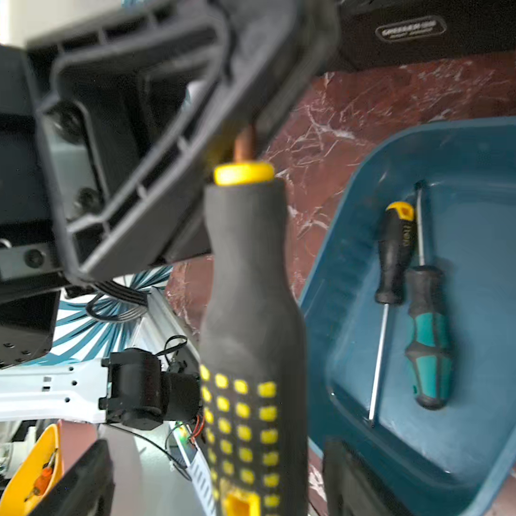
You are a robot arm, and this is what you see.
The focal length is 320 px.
<question>Suppose you drive the end effector forward by 5 cm. Would you still come up short of the small screwdriver near [429, 356]? (yes/no)</question>
<answer>yes</answer>
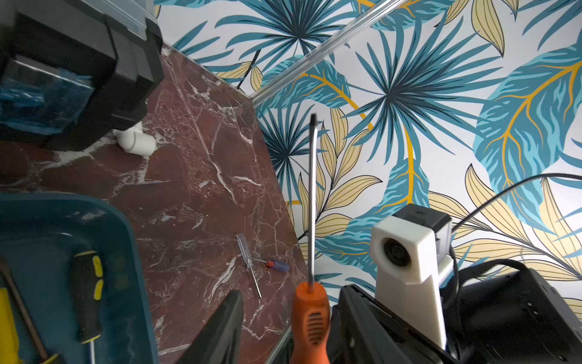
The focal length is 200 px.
<question>Suppose you drive the end effector forward by 5 cm. Would you still come up short of the screwdriver near [85, 271]? (yes/no)</question>
<answer>yes</answer>
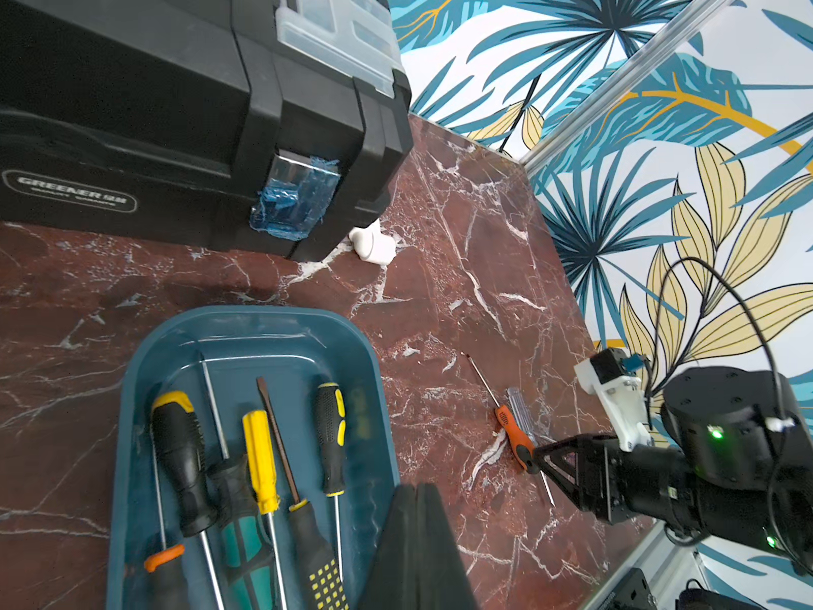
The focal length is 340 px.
<question>Suppose you drive the end effector forward by 30 cm. Would you still come up short of the yellow screwdriver near [253, 422]? (yes/no)</question>
<answer>no</answer>
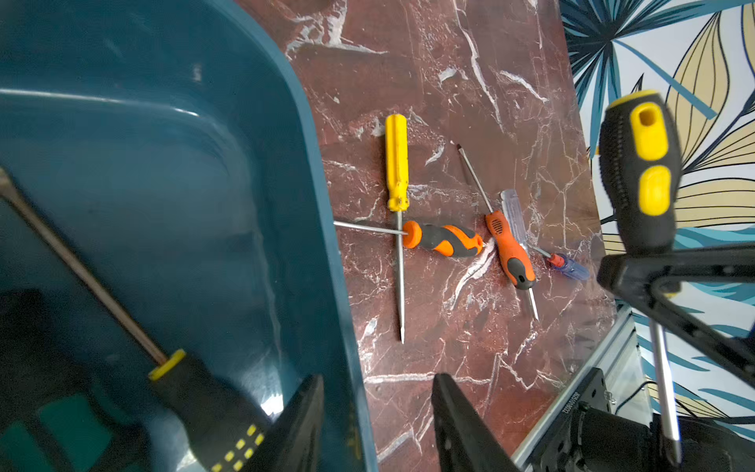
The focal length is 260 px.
<question>Suppose you drive the end effector forward by 4 cm. Would you still come up short of the copper shaft? (yes/no)</question>
<answer>no</answer>
